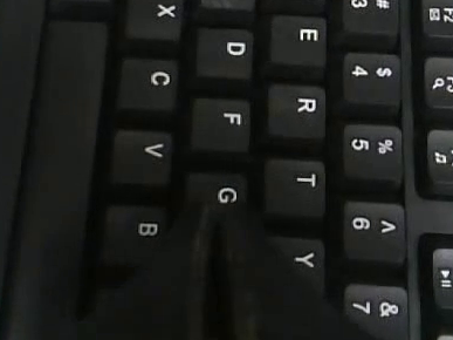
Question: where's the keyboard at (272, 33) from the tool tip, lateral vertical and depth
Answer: You'd move 16 mm to the right, 40 mm up and 47 mm forward.

